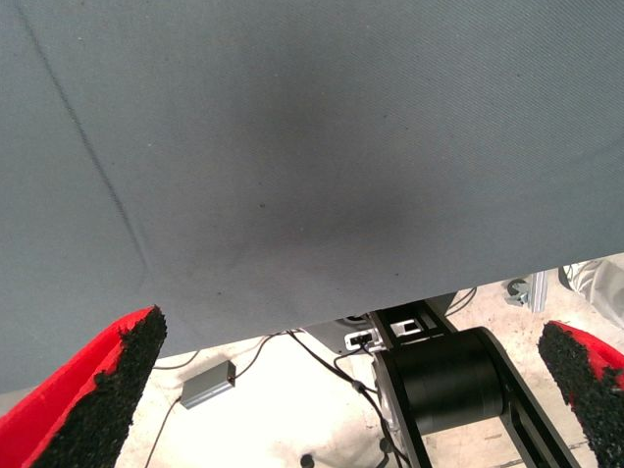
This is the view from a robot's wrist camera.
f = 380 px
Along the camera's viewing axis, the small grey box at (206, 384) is 138.6 centimetres out.
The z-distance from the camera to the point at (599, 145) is 21.0 centimetres.
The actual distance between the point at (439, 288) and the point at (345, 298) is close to 6.2 centimetres.
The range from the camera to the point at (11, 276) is 20.3 centimetres.
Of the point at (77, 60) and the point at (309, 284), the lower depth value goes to the point at (77, 60).
